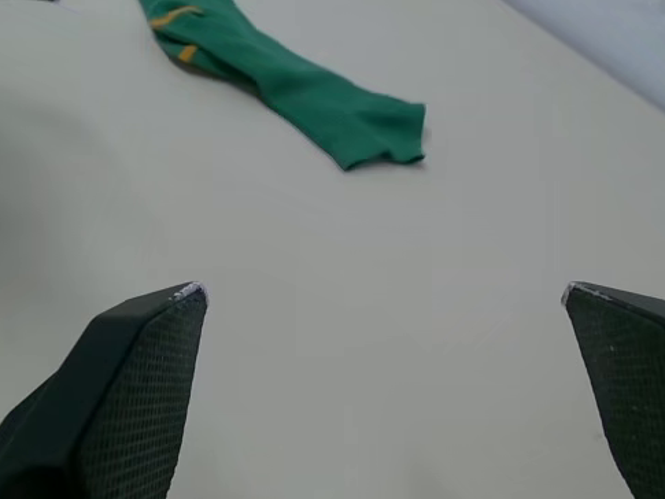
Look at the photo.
what depth is point (343, 99) at
[A] 403 millimeters [B] 264 millimeters [C] 615 millimeters
Answer: [A]
At what distance from the camera does point (237, 104) appear?
[A] 205 millimeters [B] 373 millimeters [C] 113 millimeters
Answer: [B]
Which one is deeper in the image, point (357, 73) or point (645, 350)?
[A] point (645, 350) [B] point (357, 73)
Answer: [B]
Which of point (194, 358) and point (141, 400) is at the greater distance from the camera?
[A] point (141, 400) [B] point (194, 358)
Answer: [B]
Does point (627, 44) fall at a range of less than 1000 millimeters from the camera?
[A] Yes [B] No
Answer: [A]
How far is point (645, 350) away from point (141, 400)?
[A] 70 millimeters [B] 18 millimeters [C] 140 millimeters [D] 35 millimeters
Answer: [A]
